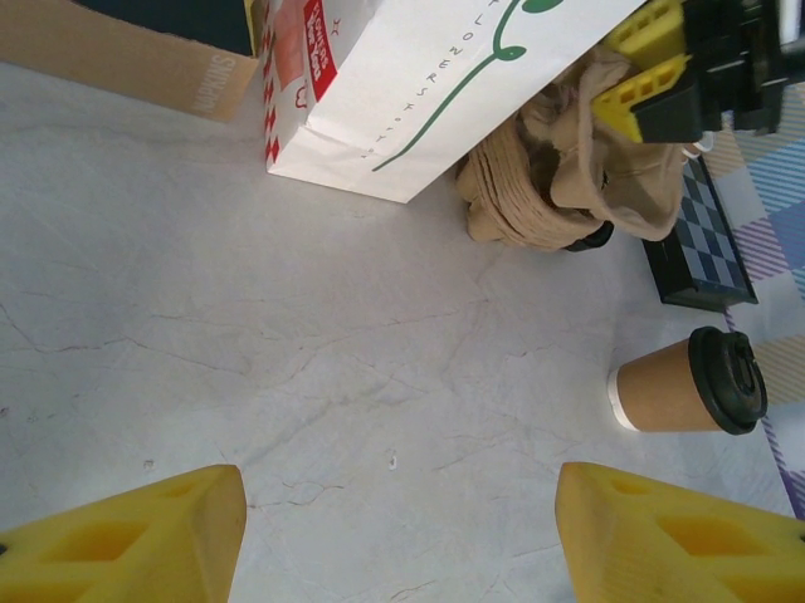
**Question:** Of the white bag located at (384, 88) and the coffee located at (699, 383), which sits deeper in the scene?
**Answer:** the coffee

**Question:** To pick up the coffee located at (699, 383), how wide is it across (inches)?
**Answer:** 3.1in

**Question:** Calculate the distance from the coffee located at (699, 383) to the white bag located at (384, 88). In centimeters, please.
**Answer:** 32.4cm

